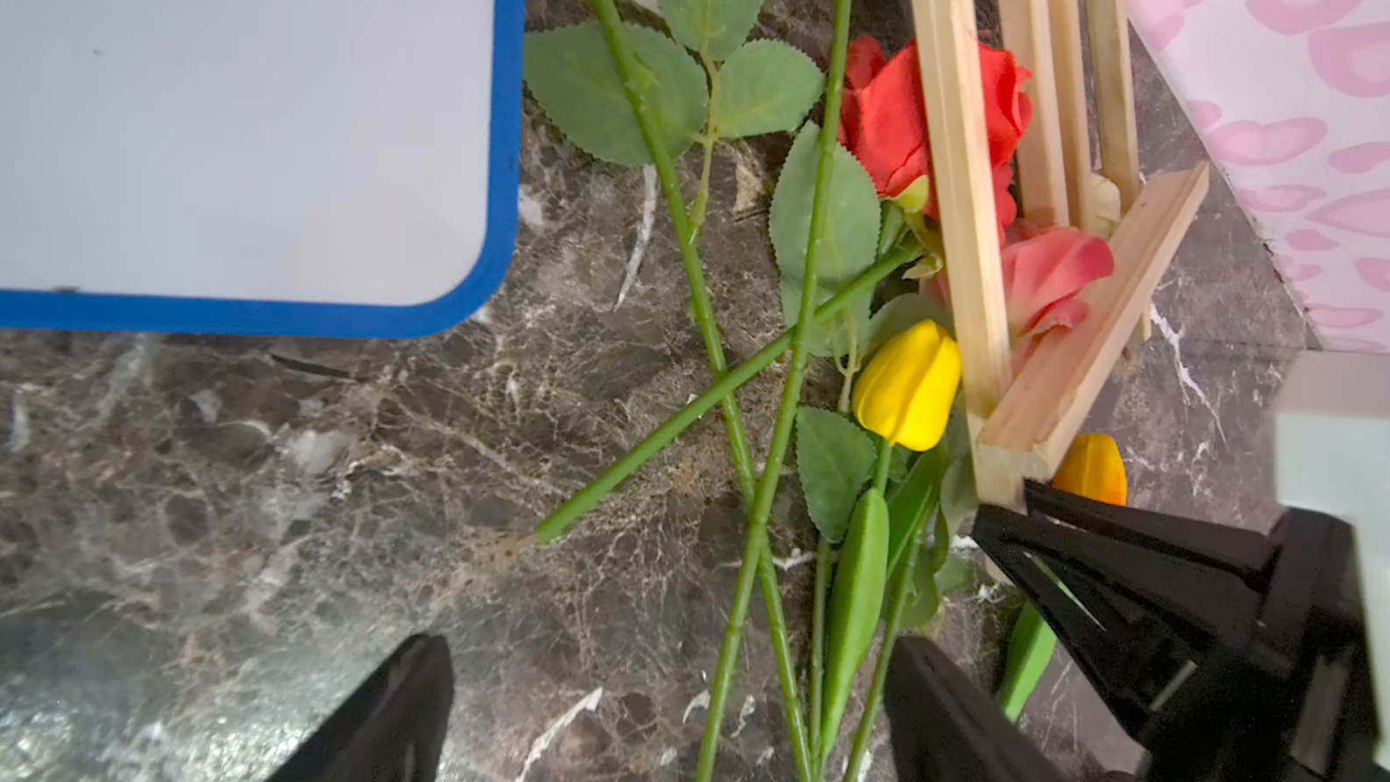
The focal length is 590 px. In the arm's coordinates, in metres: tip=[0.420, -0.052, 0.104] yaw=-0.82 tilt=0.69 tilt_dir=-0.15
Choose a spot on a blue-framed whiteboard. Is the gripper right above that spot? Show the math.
Blue-framed whiteboard: at (188, 24)
Going straight down, the gripper lands at: (499, 504)
Gap right in the picture ≈ -0.061 m
Gap up in the picture ≈ 0.098 m
Picture right, in the arm's axes = (cos(yaw), sin(yaw)) = (cos(-0.82), sin(-0.82)) = (0.682, -0.731)
Picture up, in the arm's axes = (-sin(yaw), cos(yaw)) = (0.731, 0.682)
Move = gap right · picture right + gap up · picture up = -0.061 · (0.682, -0.731) + 0.098 · (0.731, 0.682) = (0.030, 0.111) m
Goal = tip + move = (0.420, -0.052) + (0.030, 0.111) = (0.450, 0.059) m
Distance to move = √(0.030² + 0.111²) = 0.115 m
Lined up (within 0.02 m)? 0.115 ≥ 0.02, so no
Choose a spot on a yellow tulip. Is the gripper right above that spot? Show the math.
Yellow tulip: at (909, 381)
Going straight down, the gripper lands at: (499, 504)
Gap right in the picture ≈ 0.141 m
Gap up in the picture ≈ 0.025 m
Picture right, in the arm's axes = (cos(yaw), sin(yaw)) = (cos(-0.82), sin(-0.82)) = (0.682, -0.731)
Picture up, in the arm's axes = (-sin(yaw), cos(yaw)) = (0.731, 0.682)
Move = gap right · picture right + gap up · picture up = 0.141 · (0.682, -0.731) + 0.025 · (0.731, 0.682) = (0.114, -0.086) m
Goal = tip + move = (0.420, -0.052) + (0.114, -0.086) = (0.534, -0.138) m
Distance to move = √(0.114² + (-0.086)²) = 0.143 m
Lined up (within 0.02 m)? 0.143 ≥ 0.02, so no
